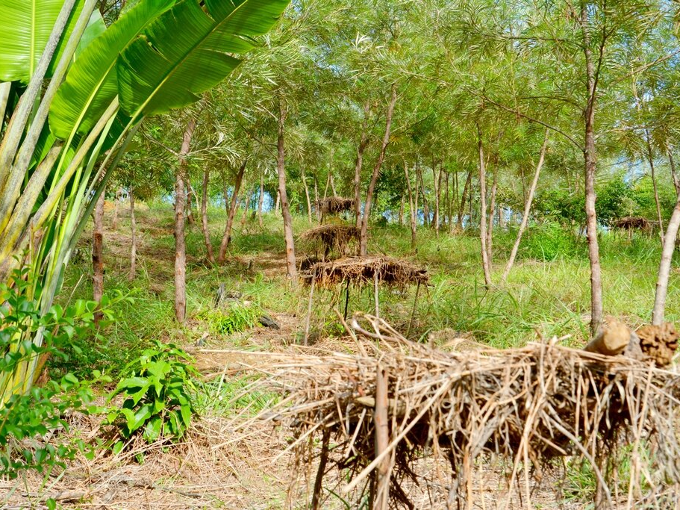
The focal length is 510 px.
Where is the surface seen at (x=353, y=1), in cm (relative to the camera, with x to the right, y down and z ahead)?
(24, -459, 929)

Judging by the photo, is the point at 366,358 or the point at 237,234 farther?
the point at 237,234

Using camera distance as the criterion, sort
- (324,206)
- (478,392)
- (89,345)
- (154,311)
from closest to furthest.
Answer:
(478,392) < (89,345) < (154,311) < (324,206)

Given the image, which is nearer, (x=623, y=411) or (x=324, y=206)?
(x=623, y=411)

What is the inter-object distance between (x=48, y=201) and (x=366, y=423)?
3035 mm

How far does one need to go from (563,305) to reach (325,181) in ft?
56.9

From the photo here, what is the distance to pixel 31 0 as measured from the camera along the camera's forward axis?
3770 millimetres

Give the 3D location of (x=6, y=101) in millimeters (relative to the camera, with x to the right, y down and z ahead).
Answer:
(-2454, -1125, 3725)

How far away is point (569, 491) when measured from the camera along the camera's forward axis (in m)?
3.36

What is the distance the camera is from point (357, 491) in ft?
11.3

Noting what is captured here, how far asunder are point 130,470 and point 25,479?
99 centimetres

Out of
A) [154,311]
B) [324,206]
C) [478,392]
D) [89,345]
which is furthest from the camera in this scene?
[324,206]

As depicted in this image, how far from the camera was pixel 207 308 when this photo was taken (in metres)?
8.11

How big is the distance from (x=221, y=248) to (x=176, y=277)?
192 inches

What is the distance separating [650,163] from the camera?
1032 cm

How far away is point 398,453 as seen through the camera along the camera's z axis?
180 centimetres

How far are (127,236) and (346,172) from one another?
329 inches

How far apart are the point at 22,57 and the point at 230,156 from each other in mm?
3661

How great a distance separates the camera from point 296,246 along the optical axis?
43.9 ft

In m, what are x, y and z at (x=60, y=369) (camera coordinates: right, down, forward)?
(-2.79, 1.15, 5.06)

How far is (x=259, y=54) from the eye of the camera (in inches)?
266

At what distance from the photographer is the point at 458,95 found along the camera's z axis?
7.45m

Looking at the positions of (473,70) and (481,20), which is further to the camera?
(473,70)
